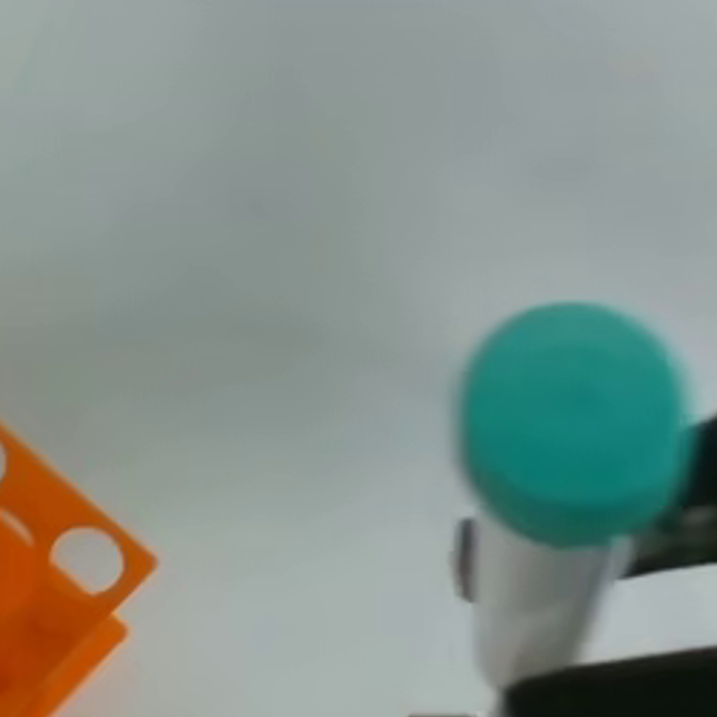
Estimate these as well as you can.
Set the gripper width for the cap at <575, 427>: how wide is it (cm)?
Approx. 1.9 cm
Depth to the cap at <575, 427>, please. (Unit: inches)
Approx. 5.9 in
